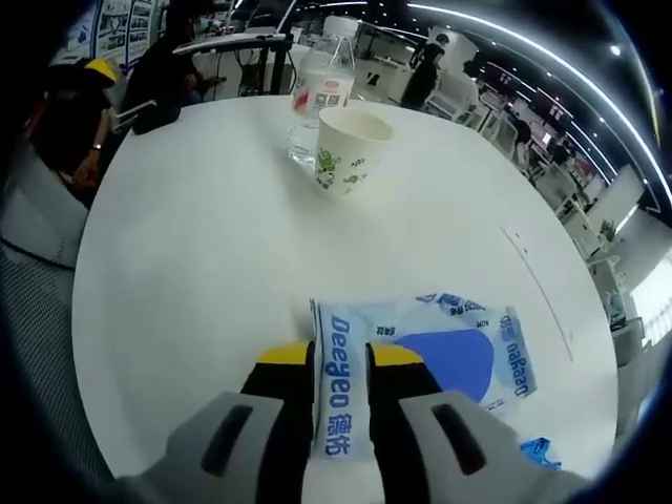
Give the 3D distance separating the spot at (269, 231) and the spot at (217, 288).
Options: 6.6 centimeters | 9.7 centimeters
-> 6.6 centimeters
How far away from the viewer does the spot at (269, 231) sit?
Options: 18.2 centimeters | 32.0 centimeters
-> 18.2 centimeters
I'm trying to tell which is farther from the camera, the spot at (217, 288) or the spot at (502, 257).
Options: the spot at (217, 288) | the spot at (502, 257)
-> the spot at (502, 257)
Check whether the distance from the camera to the spot at (320, 113) is below 26 centimeters.
Options: No | Yes
-> Yes
I'd like the distance from the camera to the spot at (470, 82).
Options: 178.3 centimeters | 89.1 centimeters | 126.1 centimeters
-> 178.3 centimeters
Work out how far the spot at (470, 82) is from the spot at (502, 257).
Options: 79.0 centimeters | 41.3 centimeters | 151.1 centimeters | 289.2 centimeters
-> 289.2 centimeters
From the viewpoint of this shot, is the spot at (390, 69) under 200 centimeters away?
Options: No | Yes
-> No
